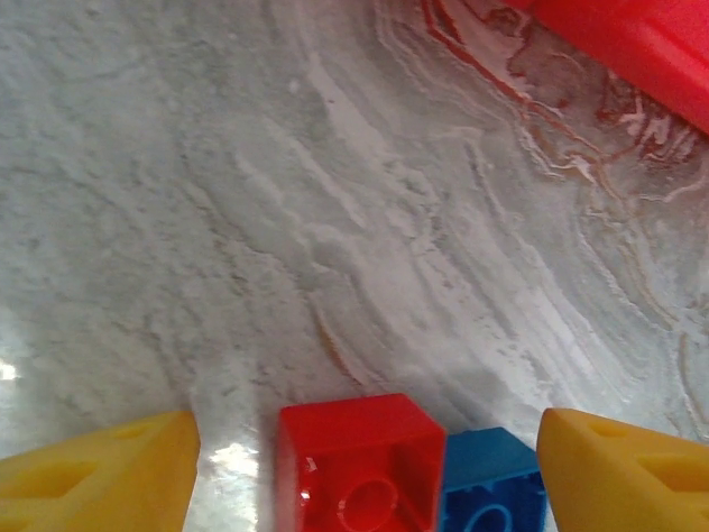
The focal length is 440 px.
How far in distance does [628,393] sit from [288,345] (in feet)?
0.392

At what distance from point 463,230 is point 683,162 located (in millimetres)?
85

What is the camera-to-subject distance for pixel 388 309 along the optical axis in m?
0.109

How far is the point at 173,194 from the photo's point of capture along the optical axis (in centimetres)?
8.8

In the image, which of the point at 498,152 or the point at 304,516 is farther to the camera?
the point at 498,152

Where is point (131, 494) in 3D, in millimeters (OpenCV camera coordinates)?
(-35, 36, 68)

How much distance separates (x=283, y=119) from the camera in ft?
0.306

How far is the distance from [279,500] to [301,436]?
23mm

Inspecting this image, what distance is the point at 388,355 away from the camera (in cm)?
11.1

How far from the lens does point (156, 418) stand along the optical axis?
3.35 inches

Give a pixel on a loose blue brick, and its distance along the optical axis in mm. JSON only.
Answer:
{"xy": [488, 492], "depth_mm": 104}

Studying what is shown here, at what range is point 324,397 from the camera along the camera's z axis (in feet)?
0.350

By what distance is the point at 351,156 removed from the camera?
0.100 metres

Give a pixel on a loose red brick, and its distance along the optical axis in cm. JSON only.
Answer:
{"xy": [353, 469], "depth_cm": 8.8}

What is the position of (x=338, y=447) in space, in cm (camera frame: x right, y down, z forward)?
(-0.3, 3.5, 8.5)

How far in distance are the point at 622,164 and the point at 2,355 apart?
16.0 cm

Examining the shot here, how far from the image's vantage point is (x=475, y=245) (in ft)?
0.378

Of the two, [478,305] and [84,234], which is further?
[478,305]

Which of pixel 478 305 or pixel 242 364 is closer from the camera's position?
pixel 242 364
